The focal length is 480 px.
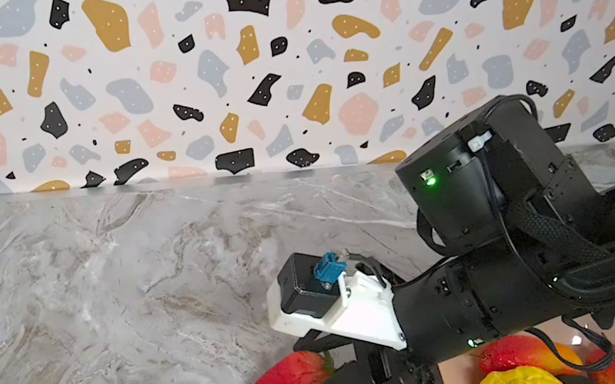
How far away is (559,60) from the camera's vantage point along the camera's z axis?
2.652 feet

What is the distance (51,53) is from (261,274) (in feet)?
1.086

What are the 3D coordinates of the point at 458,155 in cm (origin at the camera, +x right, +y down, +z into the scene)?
(7.8, -1.5, 30.7)

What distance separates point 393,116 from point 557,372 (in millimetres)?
389

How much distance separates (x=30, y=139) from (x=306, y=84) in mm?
358

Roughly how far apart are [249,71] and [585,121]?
1.810ft

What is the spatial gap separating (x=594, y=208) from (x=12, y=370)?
0.445 meters

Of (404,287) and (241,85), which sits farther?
(241,85)

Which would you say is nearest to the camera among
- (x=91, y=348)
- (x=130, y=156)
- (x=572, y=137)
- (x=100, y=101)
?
(x=91, y=348)

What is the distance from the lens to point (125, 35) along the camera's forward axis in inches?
21.21

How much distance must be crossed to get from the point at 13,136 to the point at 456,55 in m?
0.577

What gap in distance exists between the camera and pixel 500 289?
1.057ft

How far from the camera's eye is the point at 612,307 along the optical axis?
286 millimetres

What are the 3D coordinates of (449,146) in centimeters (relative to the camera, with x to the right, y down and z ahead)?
(7.4, -2.0, 30.9)

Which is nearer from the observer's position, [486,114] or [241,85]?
[486,114]

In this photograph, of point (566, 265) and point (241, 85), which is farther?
point (241, 85)

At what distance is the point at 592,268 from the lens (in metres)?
0.281

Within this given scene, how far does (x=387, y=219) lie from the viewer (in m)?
0.658

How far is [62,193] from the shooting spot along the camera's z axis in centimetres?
58.6

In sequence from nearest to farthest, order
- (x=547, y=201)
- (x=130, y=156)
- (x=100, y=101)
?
(x=547, y=201), (x=100, y=101), (x=130, y=156)

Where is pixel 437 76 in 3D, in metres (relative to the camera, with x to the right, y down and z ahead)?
(0.158, -0.134, 0.746)

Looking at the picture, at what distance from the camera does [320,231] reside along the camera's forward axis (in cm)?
61.6

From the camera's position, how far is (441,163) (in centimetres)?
31.1
